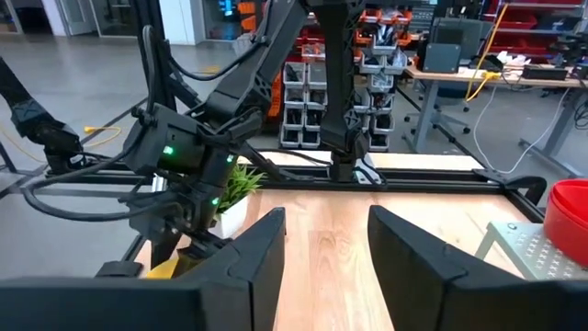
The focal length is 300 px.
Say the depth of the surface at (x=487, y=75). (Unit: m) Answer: approx. 2.000 m
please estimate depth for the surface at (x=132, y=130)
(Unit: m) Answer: approx. 0.325 m
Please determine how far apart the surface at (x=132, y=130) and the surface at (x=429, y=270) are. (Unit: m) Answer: approx. 0.339 m
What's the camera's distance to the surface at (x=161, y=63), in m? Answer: approx. 0.524 m
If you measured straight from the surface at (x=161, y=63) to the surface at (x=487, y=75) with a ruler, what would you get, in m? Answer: approx. 2.178 m
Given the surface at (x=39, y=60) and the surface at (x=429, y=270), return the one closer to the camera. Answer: the surface at (x=429, y=270)
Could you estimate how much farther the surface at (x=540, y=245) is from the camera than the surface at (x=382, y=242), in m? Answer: approx. 0.239 m
